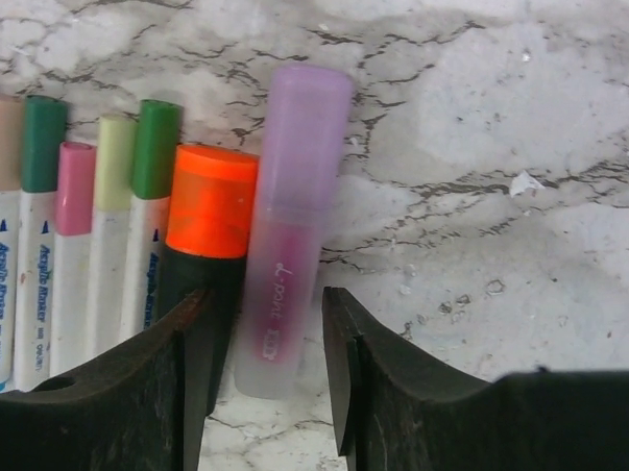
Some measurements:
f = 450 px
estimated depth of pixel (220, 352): 16.6 centimetres.
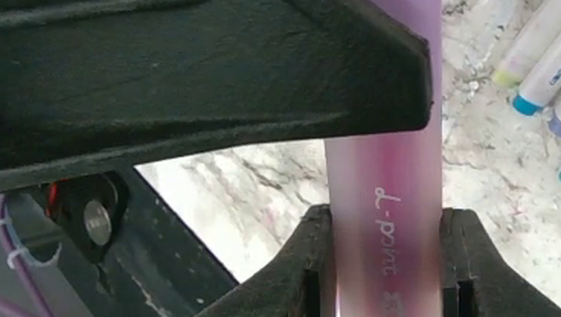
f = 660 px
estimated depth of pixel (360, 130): 10.2 centimetres.
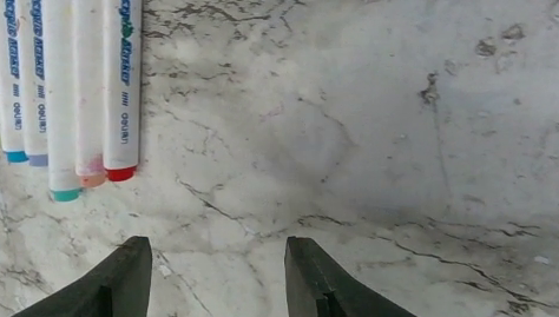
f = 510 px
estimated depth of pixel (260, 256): 19.0 centimetres.
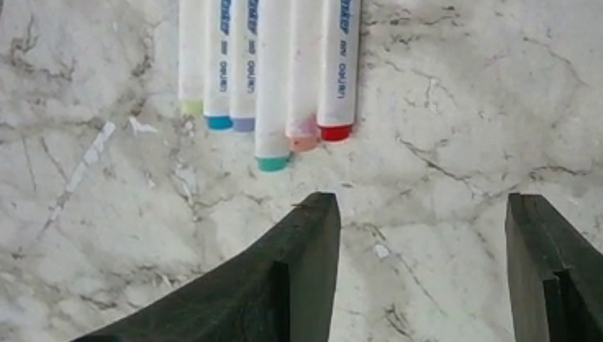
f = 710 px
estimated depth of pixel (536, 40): 19.9 centimetres.
